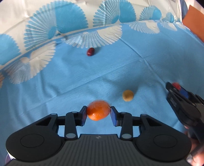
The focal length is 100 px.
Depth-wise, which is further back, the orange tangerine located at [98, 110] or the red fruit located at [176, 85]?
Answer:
The red fruit
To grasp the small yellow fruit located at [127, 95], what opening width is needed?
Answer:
1.0 inches
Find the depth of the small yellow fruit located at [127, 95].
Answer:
7.9 inches
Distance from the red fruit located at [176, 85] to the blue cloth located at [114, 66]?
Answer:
7.1 inches
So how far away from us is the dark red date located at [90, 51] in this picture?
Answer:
10.9 inches
